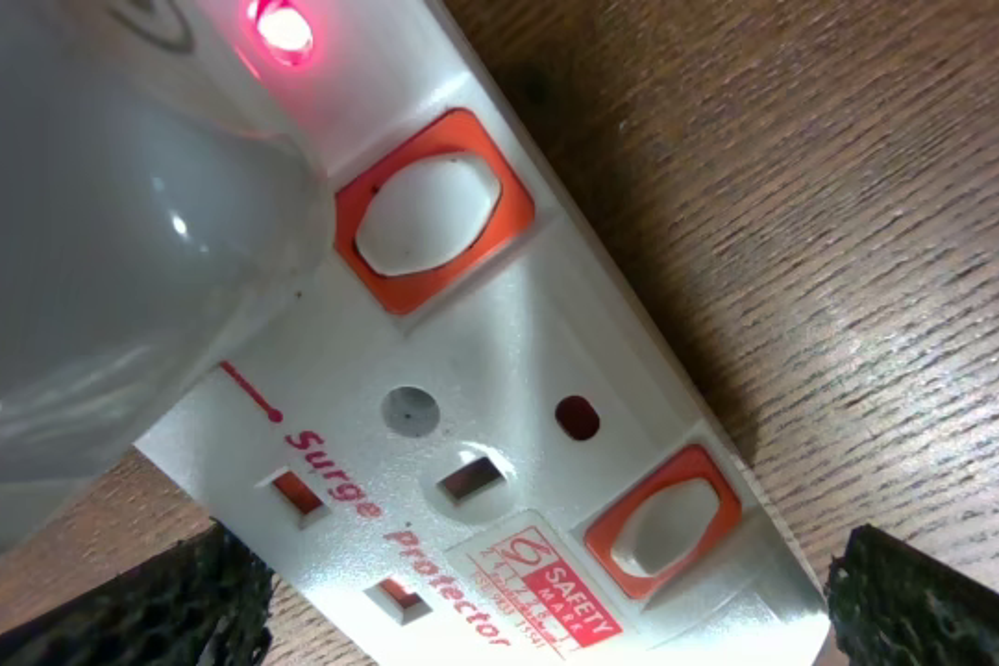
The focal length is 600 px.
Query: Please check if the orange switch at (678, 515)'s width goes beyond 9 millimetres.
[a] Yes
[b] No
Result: a
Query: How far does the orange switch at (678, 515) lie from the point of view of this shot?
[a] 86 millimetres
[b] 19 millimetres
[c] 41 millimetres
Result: a
